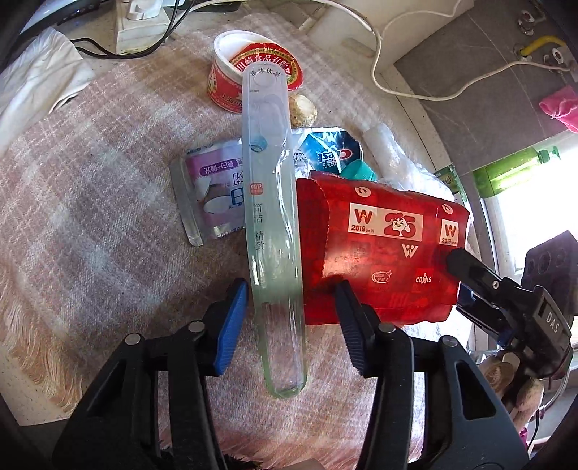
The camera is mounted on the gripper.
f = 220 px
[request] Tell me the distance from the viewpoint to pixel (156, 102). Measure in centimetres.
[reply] 13.6 cm
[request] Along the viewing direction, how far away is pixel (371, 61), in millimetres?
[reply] 359 mm
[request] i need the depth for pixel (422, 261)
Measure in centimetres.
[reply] 12.9 cm
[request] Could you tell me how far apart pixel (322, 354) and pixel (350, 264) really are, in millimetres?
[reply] 98 mm
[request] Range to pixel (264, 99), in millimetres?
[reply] 106 mm
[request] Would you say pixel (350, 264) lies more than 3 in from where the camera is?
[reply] Yes
